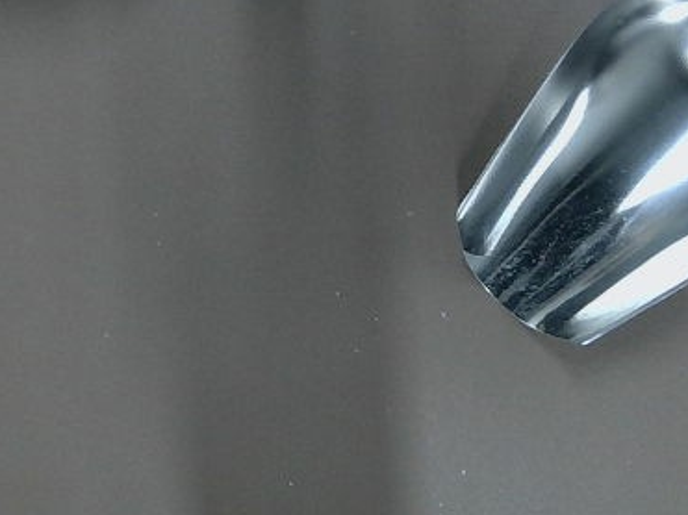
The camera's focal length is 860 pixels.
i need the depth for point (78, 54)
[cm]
It's roughly 36.6 cm from the lens.
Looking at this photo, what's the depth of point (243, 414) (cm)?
It's roughly 35.7 cm from the lens.
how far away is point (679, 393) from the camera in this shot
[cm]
It's roughly 32.8 cm from the lens.
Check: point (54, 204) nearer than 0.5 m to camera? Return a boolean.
true
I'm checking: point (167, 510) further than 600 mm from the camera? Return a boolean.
false
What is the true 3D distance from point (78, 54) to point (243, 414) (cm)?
About 16.5 cm apart.
